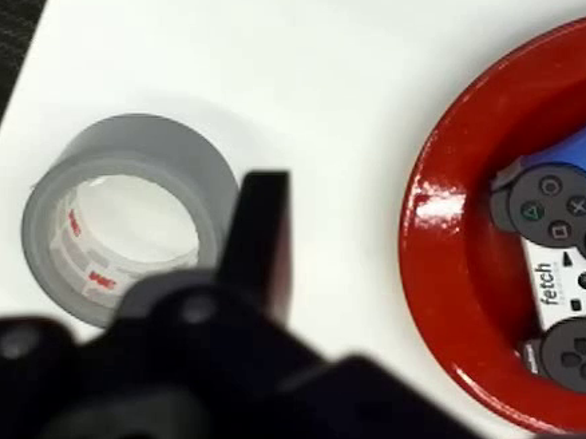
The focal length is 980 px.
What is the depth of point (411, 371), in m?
0.568
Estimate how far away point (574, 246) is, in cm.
49.7
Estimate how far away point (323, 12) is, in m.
0.500
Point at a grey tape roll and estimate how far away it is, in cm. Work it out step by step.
Location: (141, 146)
Edge pixels: (29, 264), (222, 157)
Size in pixels = √((222 − 29)² + (264 − 157)²) = 221 px
Real size ≈ 10.9 cm
Distance = focal length × real size ÷ size in pixels = 980 × 10.9 ÷ 221 = 48.3 cm
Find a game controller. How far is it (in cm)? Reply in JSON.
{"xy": [557, 193], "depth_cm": 48.3}
